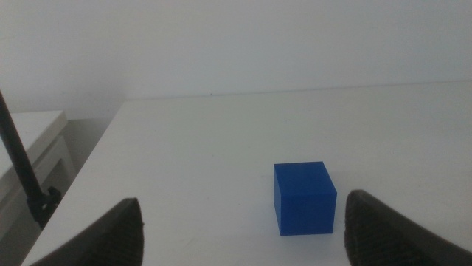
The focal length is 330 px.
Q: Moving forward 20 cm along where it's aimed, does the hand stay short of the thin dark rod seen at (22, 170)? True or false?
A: True
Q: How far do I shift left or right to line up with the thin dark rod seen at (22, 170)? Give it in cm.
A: 26.3 to the left
